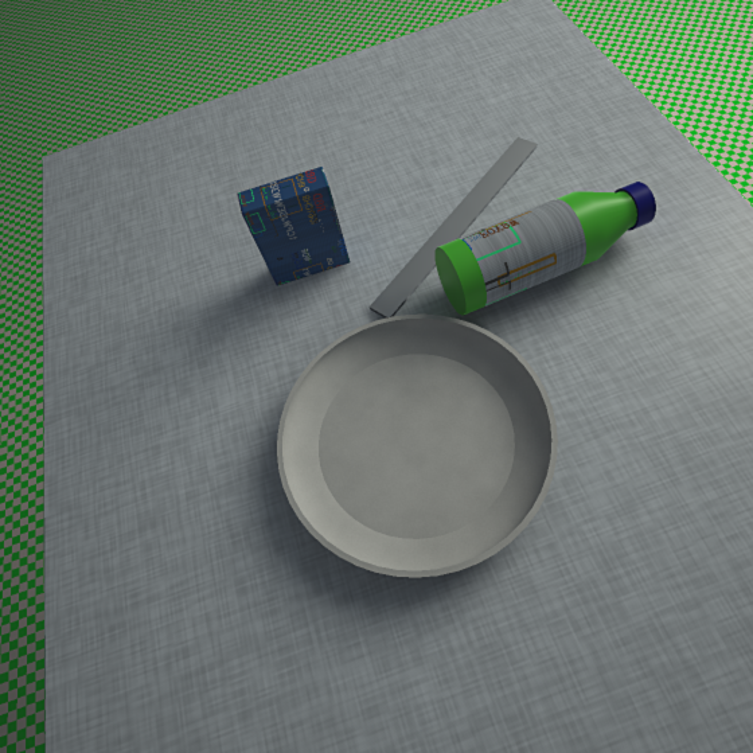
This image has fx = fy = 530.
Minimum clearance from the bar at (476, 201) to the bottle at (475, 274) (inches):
0.5
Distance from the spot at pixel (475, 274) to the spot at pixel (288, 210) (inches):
5.2
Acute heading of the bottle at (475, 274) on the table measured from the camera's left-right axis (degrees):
22
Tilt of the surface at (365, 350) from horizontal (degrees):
28
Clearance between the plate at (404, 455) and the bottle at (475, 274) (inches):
0.3
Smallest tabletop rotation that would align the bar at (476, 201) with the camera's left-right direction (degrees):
52
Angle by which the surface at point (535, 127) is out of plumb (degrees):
90
